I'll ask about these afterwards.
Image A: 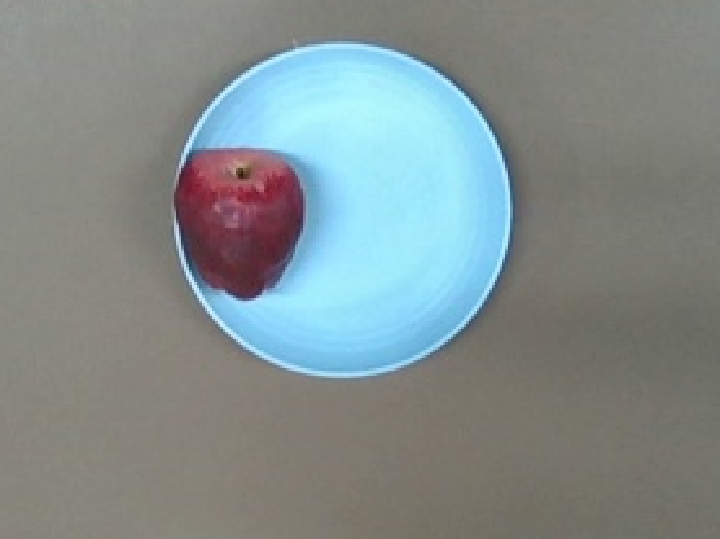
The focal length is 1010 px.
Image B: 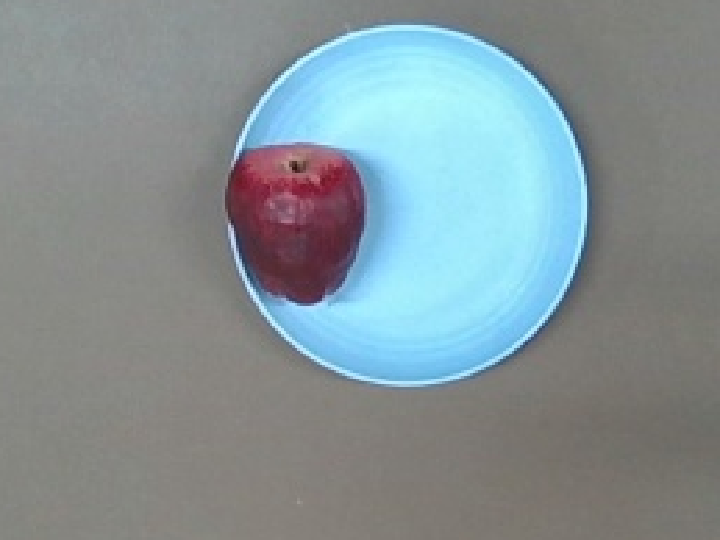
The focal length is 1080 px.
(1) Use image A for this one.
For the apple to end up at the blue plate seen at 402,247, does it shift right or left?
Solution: Right
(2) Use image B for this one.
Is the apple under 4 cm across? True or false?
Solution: False
